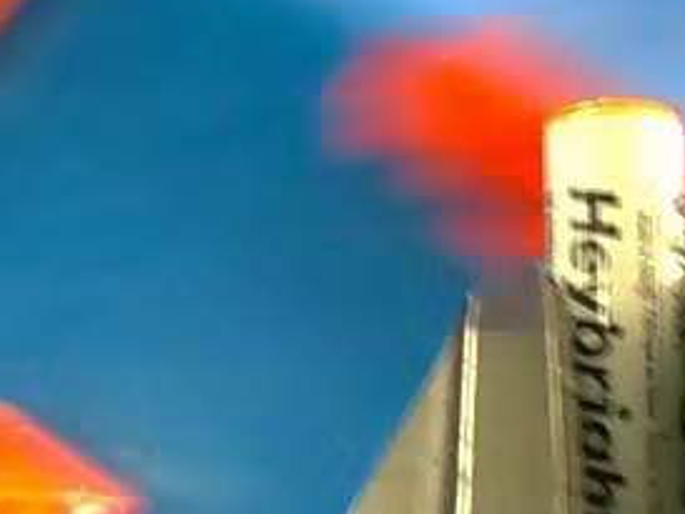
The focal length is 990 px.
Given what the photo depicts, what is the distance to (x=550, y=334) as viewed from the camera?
0.078 metres

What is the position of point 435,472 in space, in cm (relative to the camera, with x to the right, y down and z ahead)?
(0.6, 1.5, 6.7)

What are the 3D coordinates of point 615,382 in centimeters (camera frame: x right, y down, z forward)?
(2.4, 1.1, 8.7)

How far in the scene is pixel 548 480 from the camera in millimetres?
64

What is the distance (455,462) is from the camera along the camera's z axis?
0.067 metres

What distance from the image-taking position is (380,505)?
0.067 meters

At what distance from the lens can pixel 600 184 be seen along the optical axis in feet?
0.291

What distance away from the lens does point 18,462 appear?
175mm

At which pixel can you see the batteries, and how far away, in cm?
(613, 367), 8.7 cm

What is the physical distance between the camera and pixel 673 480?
8.5 cm

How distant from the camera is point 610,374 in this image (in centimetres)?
8.7
